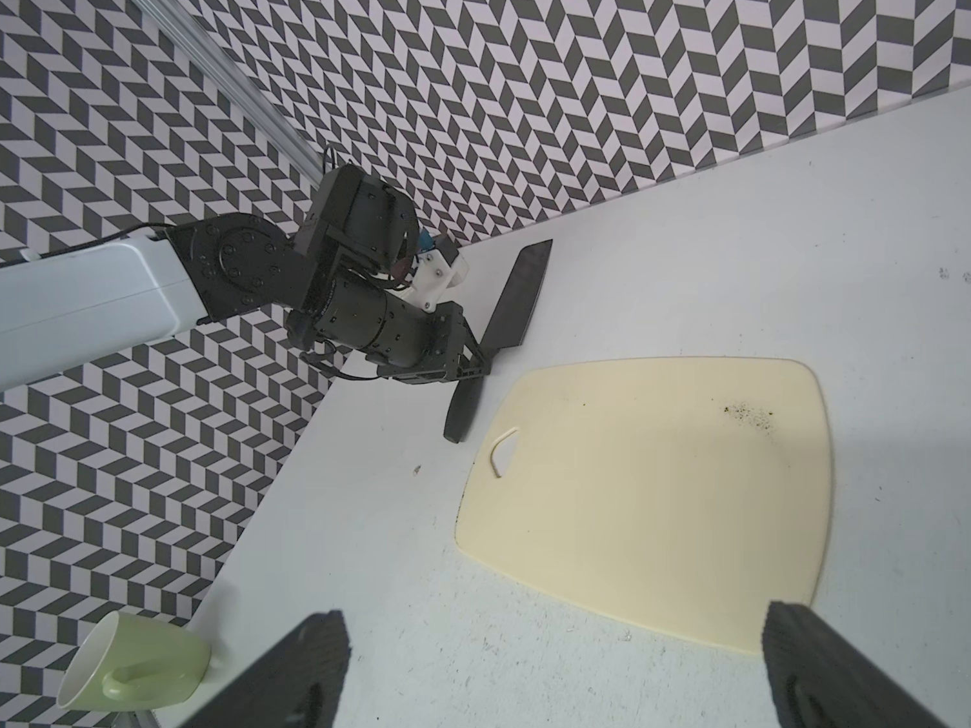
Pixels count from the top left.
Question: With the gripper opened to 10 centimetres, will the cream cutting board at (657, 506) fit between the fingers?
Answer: no

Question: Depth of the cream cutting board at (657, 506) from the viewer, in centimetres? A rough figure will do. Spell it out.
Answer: thirty centimetres

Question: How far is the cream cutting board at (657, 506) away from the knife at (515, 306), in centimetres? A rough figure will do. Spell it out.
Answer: twenty-eight centimetres

